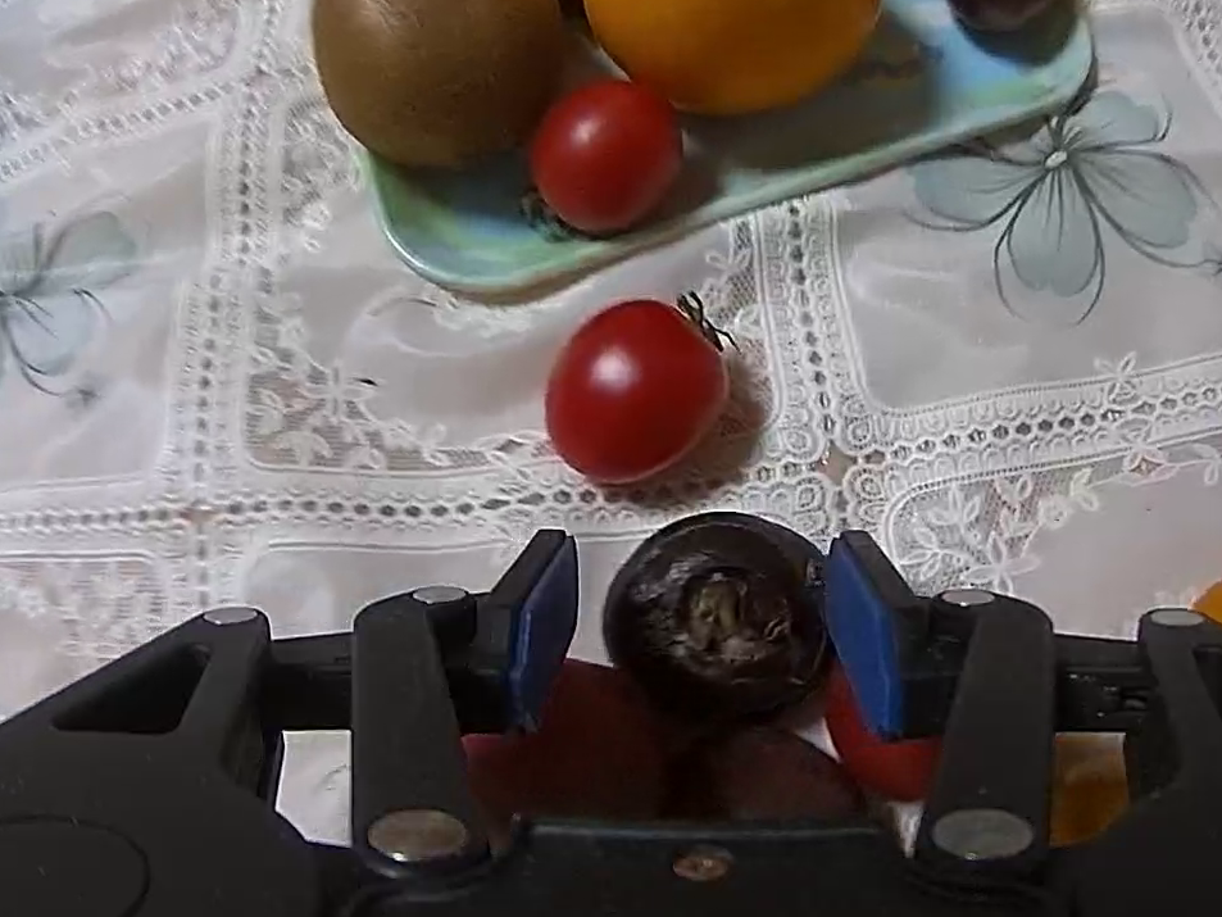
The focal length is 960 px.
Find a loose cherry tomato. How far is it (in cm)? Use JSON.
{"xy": [635, 389], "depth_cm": 18.1}
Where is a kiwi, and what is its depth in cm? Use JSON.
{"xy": [436, 53], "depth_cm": 19.5}
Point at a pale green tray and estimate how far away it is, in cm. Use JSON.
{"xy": [1030, 98], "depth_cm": 23.2}
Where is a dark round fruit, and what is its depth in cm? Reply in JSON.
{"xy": [716, 613], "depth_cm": 15.0}
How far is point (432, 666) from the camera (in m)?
0.086
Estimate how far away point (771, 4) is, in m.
0.191
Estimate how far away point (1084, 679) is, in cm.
9.1
